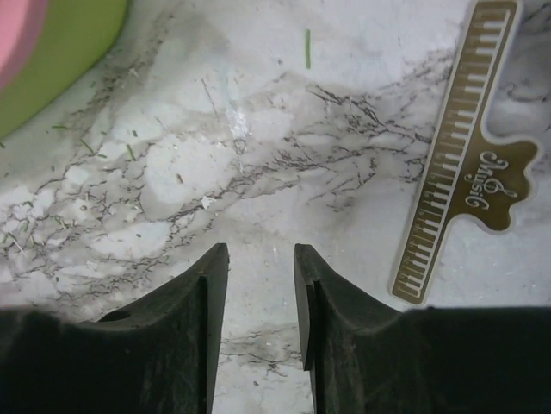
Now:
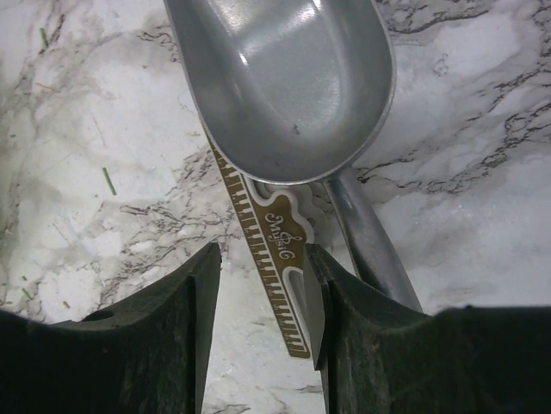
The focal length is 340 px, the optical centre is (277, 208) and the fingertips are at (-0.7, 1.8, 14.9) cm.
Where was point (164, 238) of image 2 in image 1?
[351, 139]
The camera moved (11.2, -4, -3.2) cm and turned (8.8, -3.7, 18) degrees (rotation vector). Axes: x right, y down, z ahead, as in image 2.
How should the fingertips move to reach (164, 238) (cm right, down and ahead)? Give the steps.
Match in image 1: (351, 139)
Lens distortion: small
With the camera's turn undone = (351, 139) rotated by (-8.8, 3.7, -18) degrees = (355, 168)
Disparity in x = 355 − 164 = 191 px
Pixels from centre = 355 − 277 = 78 px
Depth = (focal length × move right − pixels from centre × move ahead) ÷ disparity = (340 × 11.2 − 78 × (-3.2)) ÷ 191 = (3808 − (-249.6)) ÷ 191 = 4057.6 ÷ 191 = 21.2 cm
Right of the camera = (x − centre x) × depth ÷ focal length = (164 − 277) × 21.2 ÷ 340 = -7.0 cm
Down from the camera = (y − centre y) × depth ÷ focal length = (238 − 208) × 21.2 ÷ 340 = 1.9 cm
Offset = (right, down, depth) − fingertips = (-7.0, 1.9, 21.2) − (-0.7, 1.8, 14.9) = (-6.3, 0.1, 6.3) cm
Between the fingers? no
